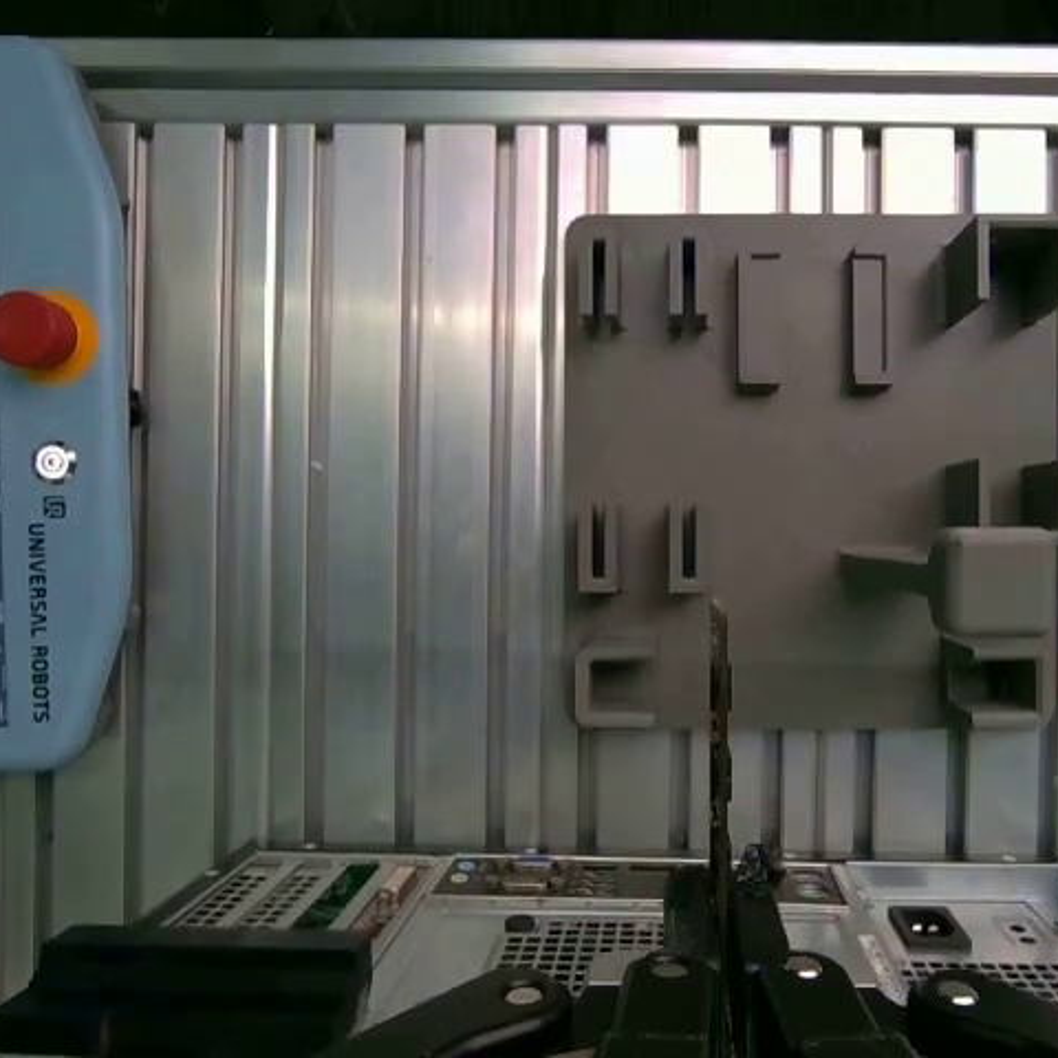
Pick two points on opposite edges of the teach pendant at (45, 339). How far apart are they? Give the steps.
Real size ≈ 28.9 cm
Opposite edges: (45, 47), (45, 770)
Size in the image = 770 − 47 = 723 px
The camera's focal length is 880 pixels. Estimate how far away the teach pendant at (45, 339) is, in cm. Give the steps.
Distance = focal length × real size ÷ size in the image = 880 × 28.9 ÷ 723 = 35.2 cm
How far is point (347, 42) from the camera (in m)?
0.375
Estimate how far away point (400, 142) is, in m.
0.376
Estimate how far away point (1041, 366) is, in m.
0.367
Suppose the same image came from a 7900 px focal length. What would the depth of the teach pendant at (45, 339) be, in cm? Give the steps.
Distance = focal length × real size ÷ size in the image = 7900 × 28.9 ÷ 723 = 315.8 cm
